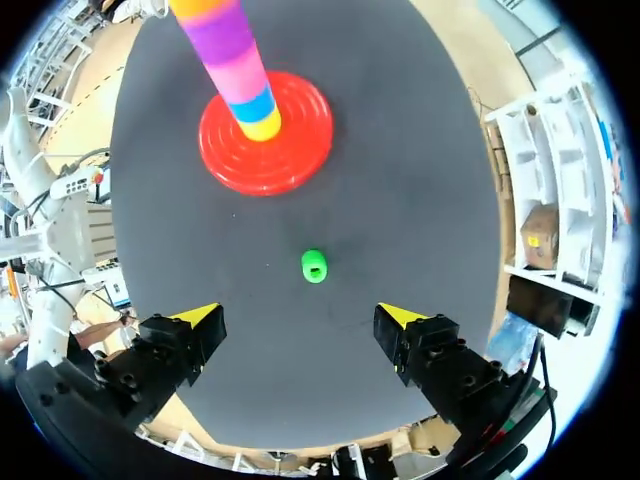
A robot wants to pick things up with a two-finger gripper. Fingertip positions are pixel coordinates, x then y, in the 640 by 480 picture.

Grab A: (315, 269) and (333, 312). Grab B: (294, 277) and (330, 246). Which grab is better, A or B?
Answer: B

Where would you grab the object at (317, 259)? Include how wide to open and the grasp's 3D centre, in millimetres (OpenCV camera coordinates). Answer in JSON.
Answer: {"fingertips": [[294, 268], [333, 259]], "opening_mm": 45, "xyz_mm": [7, 34, 240]}

